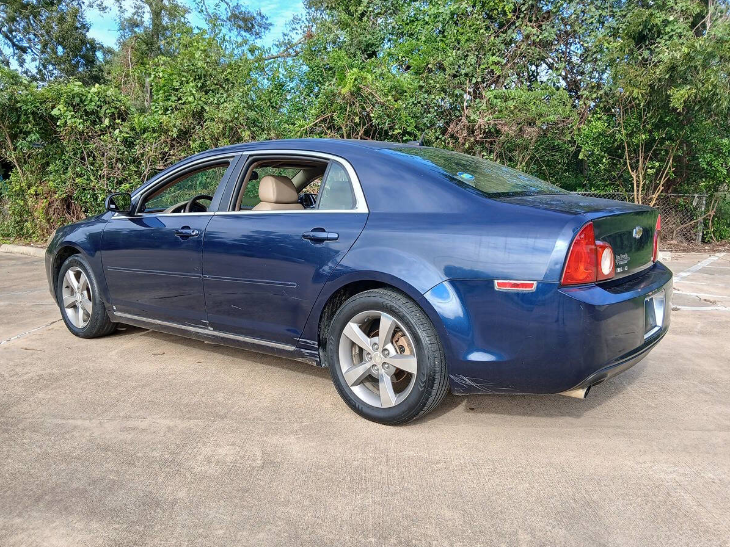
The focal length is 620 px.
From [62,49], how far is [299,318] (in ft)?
91.8

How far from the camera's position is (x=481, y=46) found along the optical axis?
12490 millimetres

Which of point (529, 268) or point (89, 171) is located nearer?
point (529, 268)

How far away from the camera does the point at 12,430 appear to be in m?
3.38

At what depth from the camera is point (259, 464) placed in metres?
3.01

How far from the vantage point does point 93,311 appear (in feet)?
16.8

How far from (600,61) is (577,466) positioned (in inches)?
497

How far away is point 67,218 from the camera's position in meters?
12.3

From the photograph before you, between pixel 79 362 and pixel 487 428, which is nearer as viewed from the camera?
pixel 487 428

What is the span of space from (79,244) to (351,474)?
343 centimetres

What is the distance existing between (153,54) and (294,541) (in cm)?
2810

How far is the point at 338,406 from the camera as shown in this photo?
12.4 feet

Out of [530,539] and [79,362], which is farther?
[79,362]

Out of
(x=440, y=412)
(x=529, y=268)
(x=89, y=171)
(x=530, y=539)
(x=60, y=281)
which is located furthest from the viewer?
(x=89, y=171)

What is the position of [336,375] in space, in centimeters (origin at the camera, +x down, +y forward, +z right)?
(59, 362, -16)

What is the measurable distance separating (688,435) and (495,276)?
144 centimetres

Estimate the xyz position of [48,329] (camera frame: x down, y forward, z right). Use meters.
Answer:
(0.51, 5.61, -2.85)

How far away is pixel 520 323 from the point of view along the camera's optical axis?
9.72 ft

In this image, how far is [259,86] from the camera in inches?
457

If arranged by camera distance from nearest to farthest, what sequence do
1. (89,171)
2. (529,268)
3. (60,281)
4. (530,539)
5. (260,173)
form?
(530,539), (529,268), (260,173), (60,281), (89,171)

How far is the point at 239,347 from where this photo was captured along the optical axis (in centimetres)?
420

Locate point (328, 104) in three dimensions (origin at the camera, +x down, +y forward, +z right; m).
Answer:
(-2.97, 10.96, -0.64)

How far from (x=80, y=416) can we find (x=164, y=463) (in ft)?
2.85
